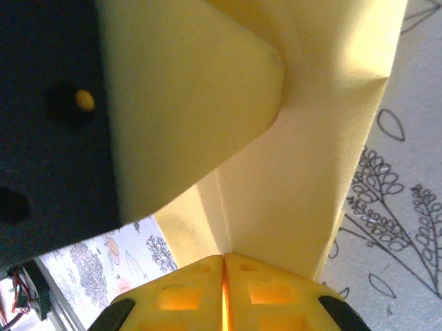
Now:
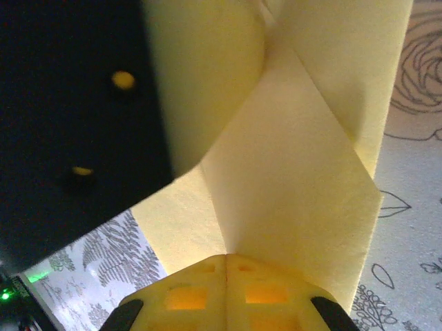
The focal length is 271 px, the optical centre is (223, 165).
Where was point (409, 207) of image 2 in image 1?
[441, 5]
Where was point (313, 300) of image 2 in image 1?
on the gripper
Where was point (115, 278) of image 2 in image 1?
hidden
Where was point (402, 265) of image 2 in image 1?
[419, 103]
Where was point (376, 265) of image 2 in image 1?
[383, 112]
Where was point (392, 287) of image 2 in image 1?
[402, 140]
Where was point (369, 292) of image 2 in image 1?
[372, 154]
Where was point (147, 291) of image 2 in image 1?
on the gripper
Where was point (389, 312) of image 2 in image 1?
[395, 177]
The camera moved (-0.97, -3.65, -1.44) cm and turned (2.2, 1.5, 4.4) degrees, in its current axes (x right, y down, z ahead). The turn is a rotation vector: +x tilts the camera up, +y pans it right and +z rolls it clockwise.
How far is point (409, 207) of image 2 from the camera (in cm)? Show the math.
Match in image 1: (441, 5)
Lens distortion: small
With the camera's turn undone = (441, 5) rotated by (-2.2, -1.5, -4.4) degrees = (413, 6)
Parallax in y = 6 − 207 = -201 px
Pixels from centre = 6 − 165 = -159 px
Depth = (focal length × move down − pixels from centre × move ahead) ÷ parallax = (271 × (-3.65) − (-159) × (-1.44)) ÷ (-201) = (-989.15 − 228.96) ÷ (-201) = -1218.11 ÷ (-201) = 6.1 cm
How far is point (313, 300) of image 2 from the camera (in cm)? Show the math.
Match in image 1: it moves with the camera, so can't triangulate
Depth by eye ≈ 6.1 cm
